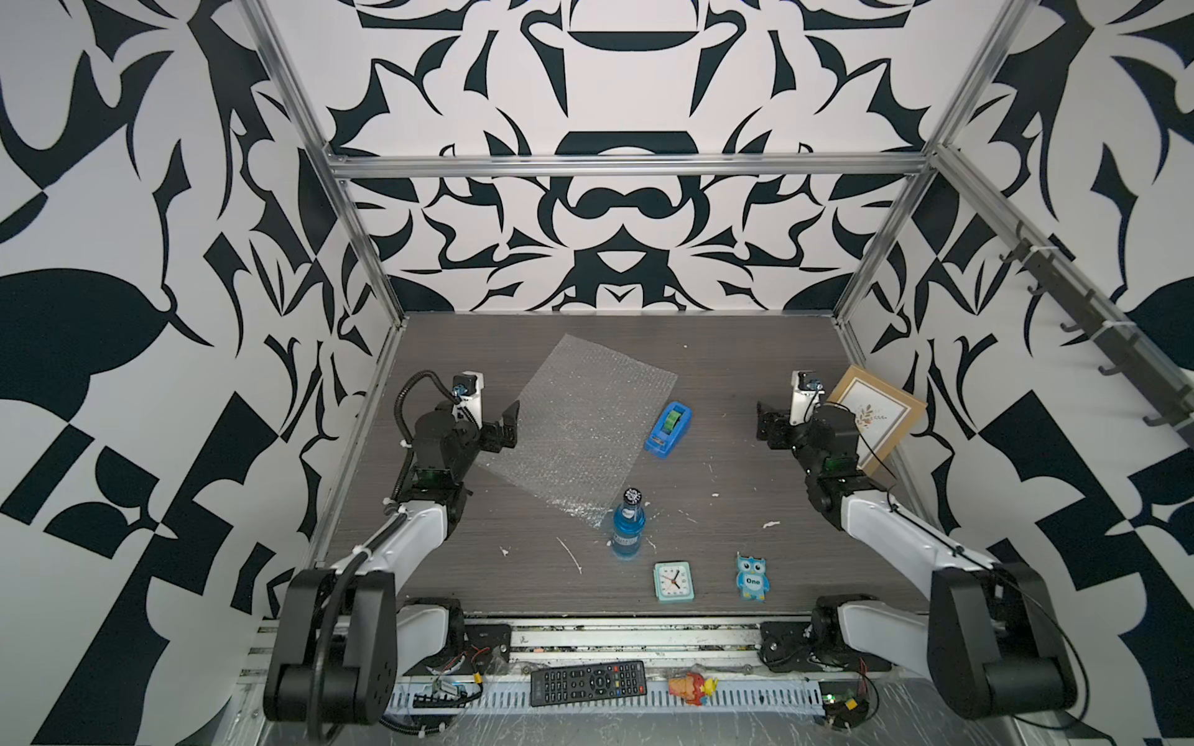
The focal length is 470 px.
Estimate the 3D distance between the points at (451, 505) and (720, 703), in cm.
50.6
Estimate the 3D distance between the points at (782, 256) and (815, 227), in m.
0.099
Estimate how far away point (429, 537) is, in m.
0.586
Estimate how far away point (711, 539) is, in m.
0.877
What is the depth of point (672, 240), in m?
1.102
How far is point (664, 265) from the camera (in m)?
1.161
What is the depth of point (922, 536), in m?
0.516
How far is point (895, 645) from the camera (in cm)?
54.7
